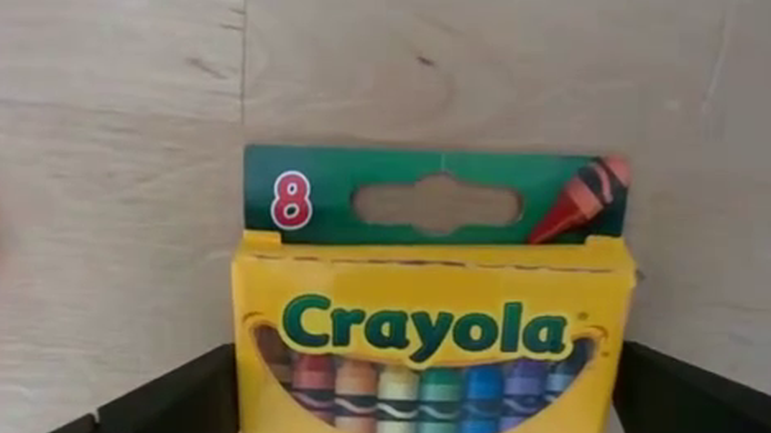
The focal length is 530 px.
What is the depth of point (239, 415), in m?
0.103
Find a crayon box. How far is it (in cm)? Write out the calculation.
Pixel: (428, 339)
Opposite edges: (239, 360), (617, 360)
Apparent span = 617 - 239 = 378 px
Physical span ≈ 6.9 cm
Distance = focal length * physical span / apparent span = 530 * 6.9 / 378 = 9.7 cm
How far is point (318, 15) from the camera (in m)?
0.088
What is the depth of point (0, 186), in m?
0.096
